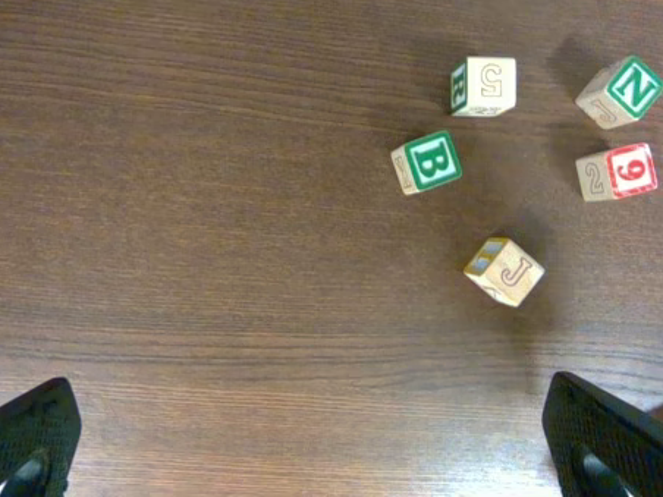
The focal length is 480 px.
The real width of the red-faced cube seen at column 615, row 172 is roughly 2.9cm.
